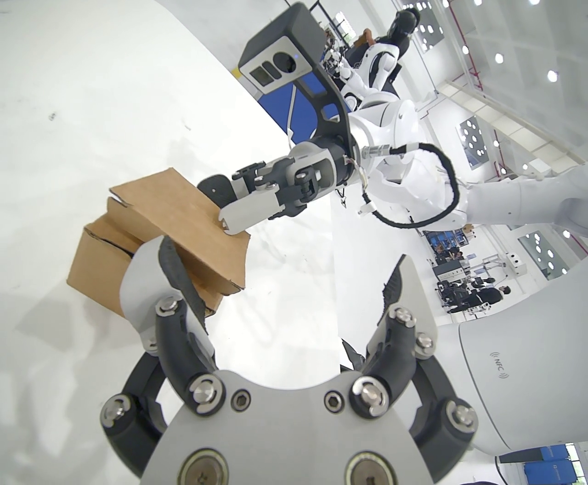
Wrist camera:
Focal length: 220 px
Q: Along the viewing direction, how far away is pixel (x=325, y=356) in metres? Tell me briefly.
A: Pixel (x=325, y=356) has a depth from the camera of 0.33 meters.
Q: Along the optical axis, what's the offset from pixel (x=395, y=475) to pixel (x=499, y=113) in metres? Tell me briefly.
A: Taking pixel (x=395, y=475) as the reference, pixel (x=499, y=113) is farther away by 5.54 meters.
Q: Please report the distance between the lens and pixel (x=196, y=210). Use metres. Tell me briefly.
A: Pixel (x=196, y=210) is at a depth of 0.15 meters.
